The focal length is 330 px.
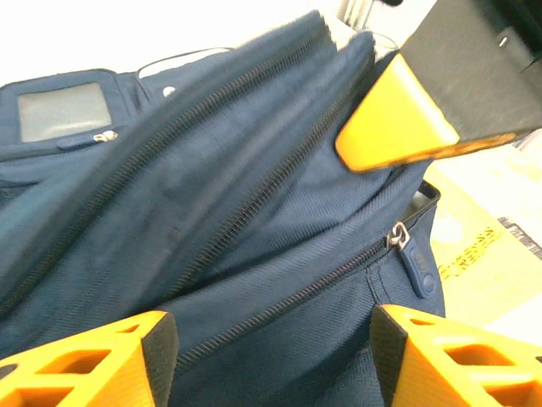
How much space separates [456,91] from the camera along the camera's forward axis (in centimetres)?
10.9

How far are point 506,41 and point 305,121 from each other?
0.238 feet

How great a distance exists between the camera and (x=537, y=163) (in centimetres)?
52.9

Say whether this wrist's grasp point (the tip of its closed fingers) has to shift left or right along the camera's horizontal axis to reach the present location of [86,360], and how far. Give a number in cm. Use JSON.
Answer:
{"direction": "left", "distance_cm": 4.2}

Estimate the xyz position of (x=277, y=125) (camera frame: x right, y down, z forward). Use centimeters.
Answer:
(0.3, -2.7, 11.5)

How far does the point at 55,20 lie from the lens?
53.0 cm

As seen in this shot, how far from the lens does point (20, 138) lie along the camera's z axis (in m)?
0.28

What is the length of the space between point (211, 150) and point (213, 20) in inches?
24.78

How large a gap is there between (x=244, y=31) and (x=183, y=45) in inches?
5.41

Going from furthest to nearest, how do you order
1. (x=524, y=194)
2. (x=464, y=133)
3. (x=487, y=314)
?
(x=524, y=194)
(x=487, y=314)
(x=464, y=133)

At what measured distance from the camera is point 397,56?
4.38 inches

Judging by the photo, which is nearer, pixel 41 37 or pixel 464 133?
pixel 464 133

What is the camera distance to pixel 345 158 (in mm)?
124

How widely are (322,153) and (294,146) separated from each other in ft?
0.05

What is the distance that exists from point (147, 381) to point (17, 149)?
280 millimetres

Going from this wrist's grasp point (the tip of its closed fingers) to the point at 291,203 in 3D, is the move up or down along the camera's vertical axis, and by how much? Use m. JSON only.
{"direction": "up", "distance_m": 0.034}

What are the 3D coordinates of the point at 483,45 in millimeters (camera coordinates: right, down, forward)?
(73, -54, 112)

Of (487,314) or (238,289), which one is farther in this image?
(487,314)

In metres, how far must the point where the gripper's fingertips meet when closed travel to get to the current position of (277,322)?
0.03

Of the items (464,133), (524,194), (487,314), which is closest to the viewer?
(464,133)

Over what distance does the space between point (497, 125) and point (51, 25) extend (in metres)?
0.64

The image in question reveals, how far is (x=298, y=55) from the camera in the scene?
0.12m

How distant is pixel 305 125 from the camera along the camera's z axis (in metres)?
0.11

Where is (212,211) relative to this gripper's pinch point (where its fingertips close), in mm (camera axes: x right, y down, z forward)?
(-21, -32, 23)

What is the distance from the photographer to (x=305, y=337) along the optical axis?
12.5 cm

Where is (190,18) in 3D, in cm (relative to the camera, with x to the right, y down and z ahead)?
(-14.9, -35.2, 62.7)

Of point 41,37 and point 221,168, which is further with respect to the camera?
point 41,37
